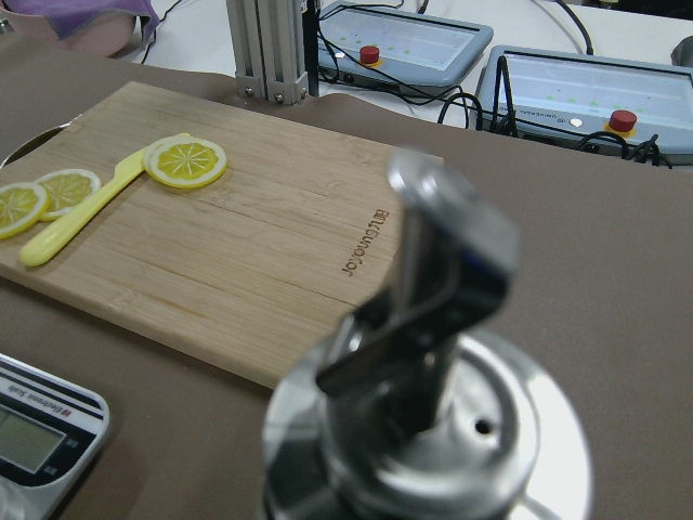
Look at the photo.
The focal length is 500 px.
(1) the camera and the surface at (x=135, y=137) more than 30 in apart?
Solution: No
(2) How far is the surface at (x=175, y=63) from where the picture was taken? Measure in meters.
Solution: Approx. 0.792 m
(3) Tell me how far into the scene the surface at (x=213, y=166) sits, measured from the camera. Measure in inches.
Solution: Approx. 15.5 in
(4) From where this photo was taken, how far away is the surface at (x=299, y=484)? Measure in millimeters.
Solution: Approx. 168 mm
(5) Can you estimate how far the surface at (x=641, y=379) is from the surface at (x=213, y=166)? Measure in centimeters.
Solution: Approx. 32.7 cm
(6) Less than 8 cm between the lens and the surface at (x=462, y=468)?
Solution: No
